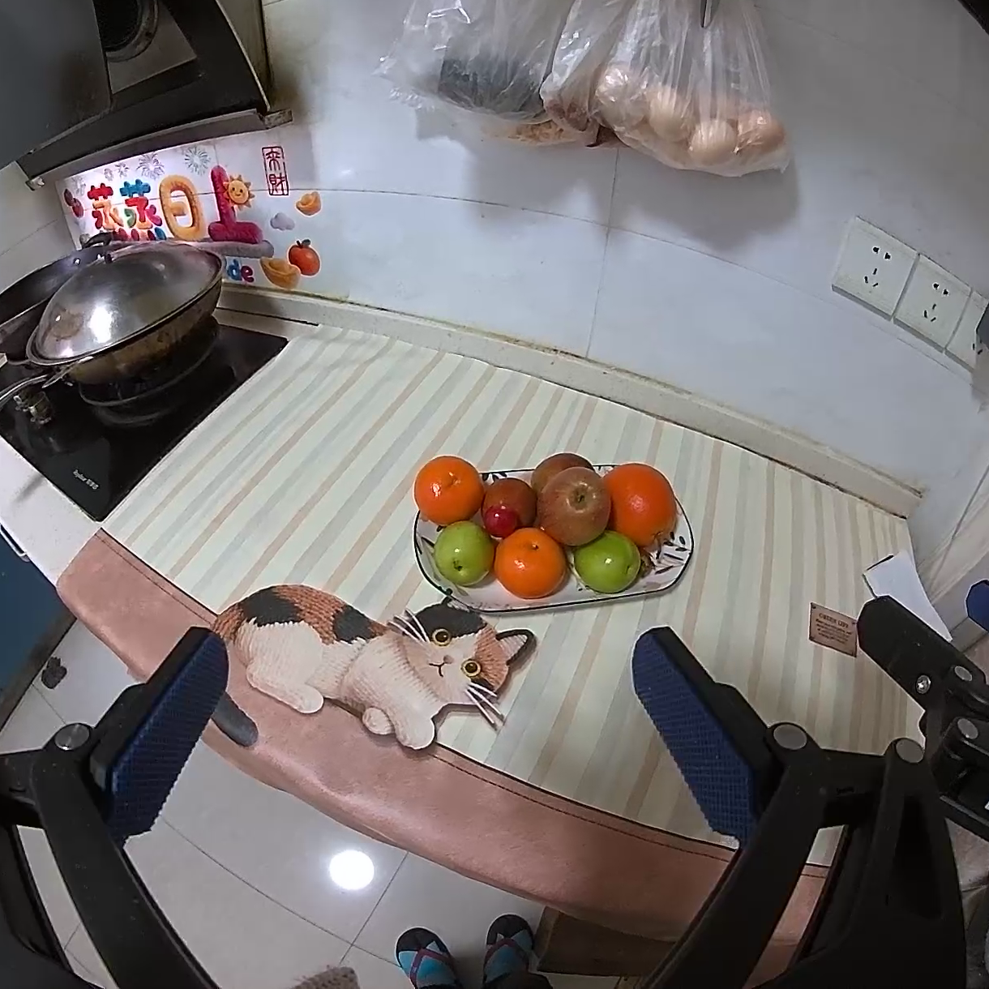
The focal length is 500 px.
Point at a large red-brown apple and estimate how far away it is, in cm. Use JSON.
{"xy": [575, 503], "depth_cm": 38.6}
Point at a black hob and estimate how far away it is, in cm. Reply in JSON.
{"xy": [92, 456], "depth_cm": 59.0}
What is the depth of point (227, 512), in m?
0.523
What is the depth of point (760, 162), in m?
0.295
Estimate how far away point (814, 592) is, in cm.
41.8
